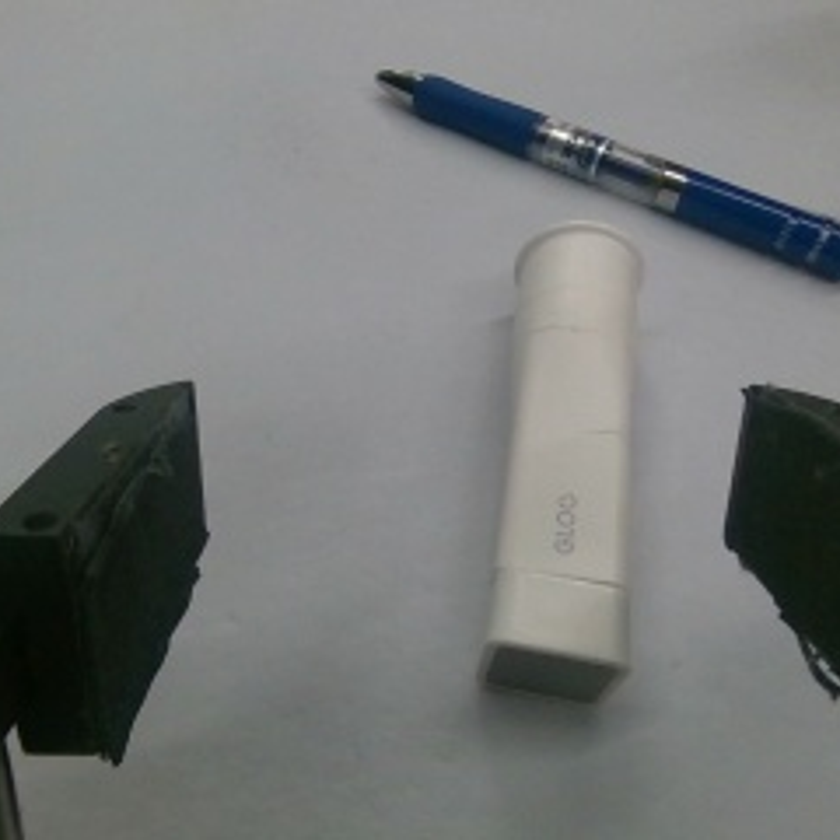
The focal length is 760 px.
**Before the grasp: does the white tube fit within a 2in grip aperture? Write 1 for yes and 0 for no.**
1

**What is the distance between the camera and the white tube (inches)? Tell me briefly.**
I'd estimate 4.8in.

